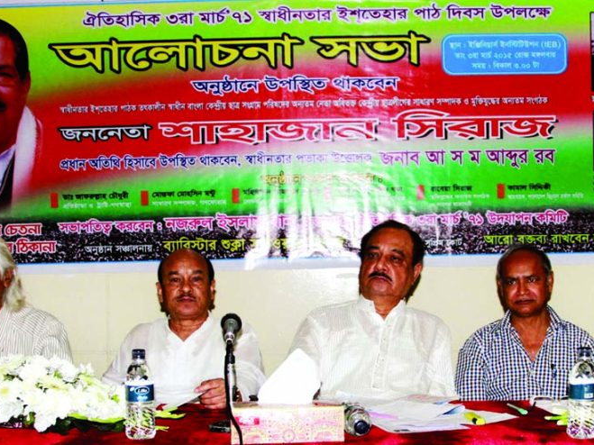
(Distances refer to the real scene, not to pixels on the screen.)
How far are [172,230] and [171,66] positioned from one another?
2.94 ft

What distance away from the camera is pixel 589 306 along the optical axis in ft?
16.5

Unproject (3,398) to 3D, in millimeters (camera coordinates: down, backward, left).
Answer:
(557, -2933, 928)

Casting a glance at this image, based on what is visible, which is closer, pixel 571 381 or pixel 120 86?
pixel 571 381

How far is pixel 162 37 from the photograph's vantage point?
5042mm

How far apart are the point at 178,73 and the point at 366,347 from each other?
6.13 ft

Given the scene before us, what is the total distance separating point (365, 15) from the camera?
4.99 meters

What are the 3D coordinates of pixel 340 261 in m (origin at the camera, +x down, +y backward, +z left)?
(0.21, -5.01, -0.24)

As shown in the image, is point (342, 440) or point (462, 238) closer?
point (342, 440)

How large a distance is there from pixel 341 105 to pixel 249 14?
705 mm

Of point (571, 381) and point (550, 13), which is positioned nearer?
point (571, 381)

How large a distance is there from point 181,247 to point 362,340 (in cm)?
125

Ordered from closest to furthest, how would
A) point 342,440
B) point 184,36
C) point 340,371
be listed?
point 342,440 → point 340,371 → point 184,36

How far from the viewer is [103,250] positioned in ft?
16.6

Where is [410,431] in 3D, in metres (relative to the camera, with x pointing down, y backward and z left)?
(0.65, -2.88, -0.36)

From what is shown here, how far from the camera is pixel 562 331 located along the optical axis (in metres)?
4.21

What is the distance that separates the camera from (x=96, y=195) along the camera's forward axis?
5051mm

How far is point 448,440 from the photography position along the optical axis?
2.78 metres

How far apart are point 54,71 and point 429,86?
2052 mm

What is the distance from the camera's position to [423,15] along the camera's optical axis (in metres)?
4.99

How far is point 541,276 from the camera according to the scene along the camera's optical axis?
168 inches

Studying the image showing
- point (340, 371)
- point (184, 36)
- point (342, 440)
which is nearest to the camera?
point (342, 440)

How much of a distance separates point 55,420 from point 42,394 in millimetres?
95
